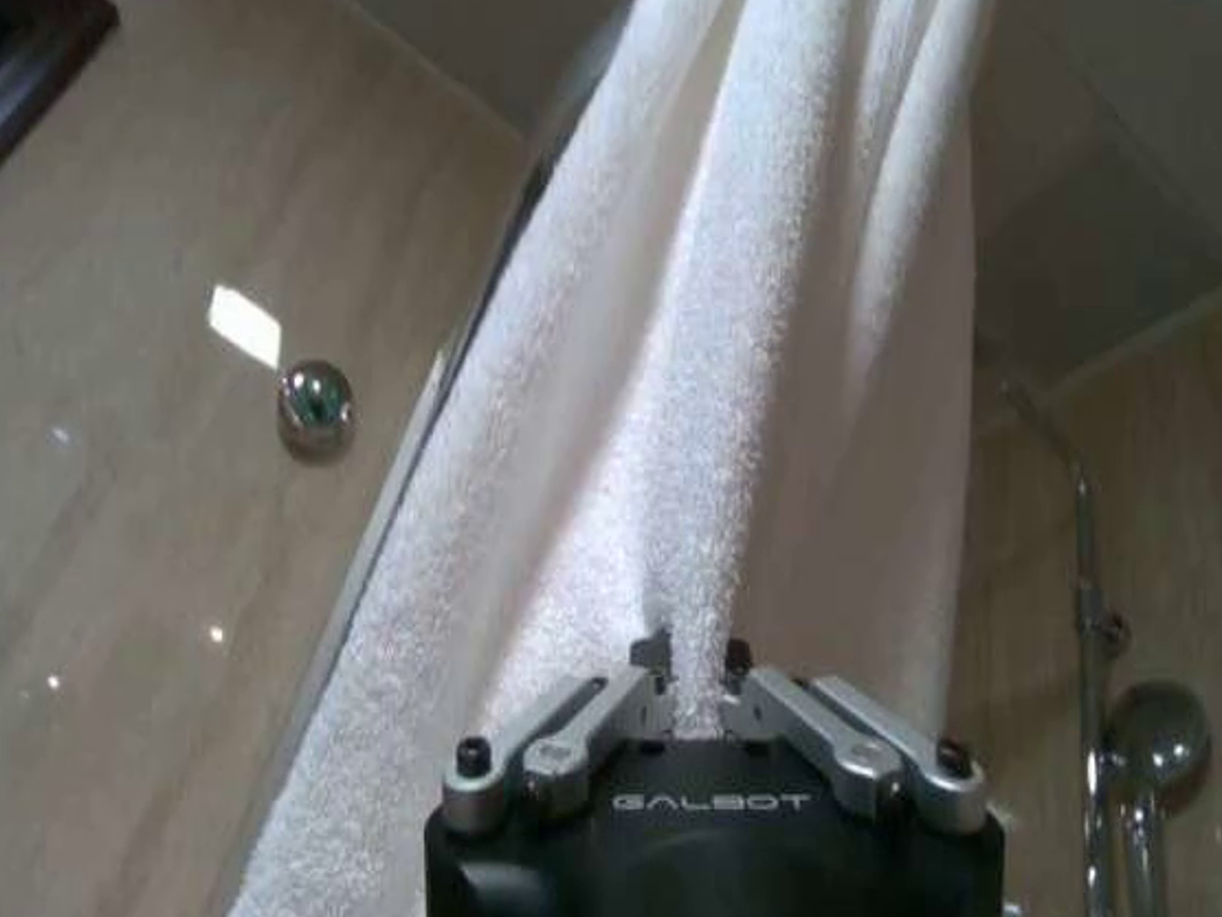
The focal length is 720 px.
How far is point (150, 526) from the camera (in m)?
0.817
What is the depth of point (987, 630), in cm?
111.8
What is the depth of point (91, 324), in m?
0.852
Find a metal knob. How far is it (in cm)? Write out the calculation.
Position in the image: (315, 390)
Opposite edges: (278, 410), (352, 410)
Size in the image = 352 - 278 = 74 px
True size ~ 9.0 cm
Distance from the camera = focal length * true size / size in the image = 720 * 9.0 / 74 = 87.6 cm
